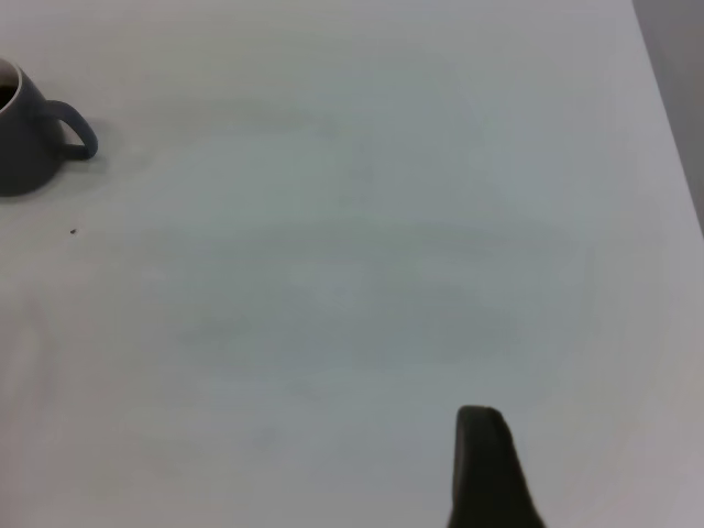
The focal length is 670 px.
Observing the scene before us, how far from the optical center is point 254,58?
0.642m

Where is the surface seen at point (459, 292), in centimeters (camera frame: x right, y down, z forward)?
(8.9, 1.8, 52.4)

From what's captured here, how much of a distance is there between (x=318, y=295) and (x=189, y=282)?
0.102 metres

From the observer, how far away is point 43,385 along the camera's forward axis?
1.587 feet

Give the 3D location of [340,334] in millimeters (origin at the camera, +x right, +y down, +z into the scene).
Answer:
(-4, 50, 505)

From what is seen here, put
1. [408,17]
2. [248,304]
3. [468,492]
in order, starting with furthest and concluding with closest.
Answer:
[408,17]
[248,304]
[468,492]

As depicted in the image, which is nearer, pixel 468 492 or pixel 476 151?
pixel 468 492

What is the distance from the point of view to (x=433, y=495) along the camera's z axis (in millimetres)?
450

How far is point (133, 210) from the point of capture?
557mm

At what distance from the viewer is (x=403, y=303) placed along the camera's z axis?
0.519 meters

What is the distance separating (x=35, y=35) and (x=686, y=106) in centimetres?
79.4

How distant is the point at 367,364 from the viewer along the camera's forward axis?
494mm

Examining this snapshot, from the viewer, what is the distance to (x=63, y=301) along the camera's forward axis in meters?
0.516

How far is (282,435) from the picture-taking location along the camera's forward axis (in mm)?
468

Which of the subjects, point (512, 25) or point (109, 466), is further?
point (512, 25)

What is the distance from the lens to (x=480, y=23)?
668 mm

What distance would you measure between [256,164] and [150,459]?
0.259 m

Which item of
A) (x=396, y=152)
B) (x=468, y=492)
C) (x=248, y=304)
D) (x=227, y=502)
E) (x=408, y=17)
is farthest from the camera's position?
(x=408, y=17)

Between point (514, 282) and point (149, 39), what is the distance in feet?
1.368

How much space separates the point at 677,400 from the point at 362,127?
33.6cm

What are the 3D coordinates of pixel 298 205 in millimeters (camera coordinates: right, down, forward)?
(-40, -54, 562)

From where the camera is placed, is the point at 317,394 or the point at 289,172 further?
the point at 289,172

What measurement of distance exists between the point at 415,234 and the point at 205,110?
226mm
